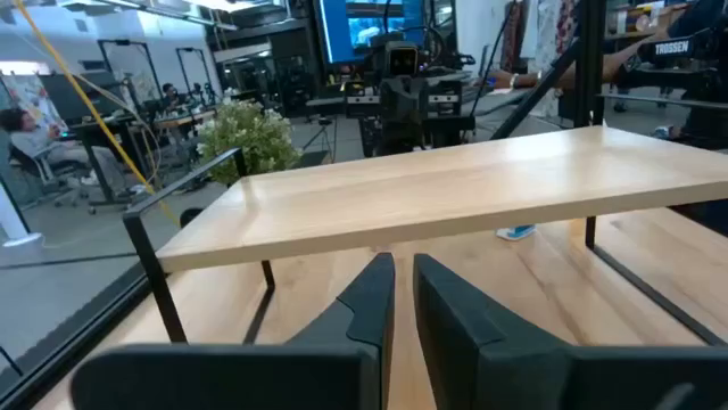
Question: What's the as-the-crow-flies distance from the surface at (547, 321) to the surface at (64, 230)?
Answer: 473 centimeters.

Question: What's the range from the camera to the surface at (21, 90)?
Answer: 373 centimeters.

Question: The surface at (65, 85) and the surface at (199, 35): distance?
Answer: 148 centimeters.

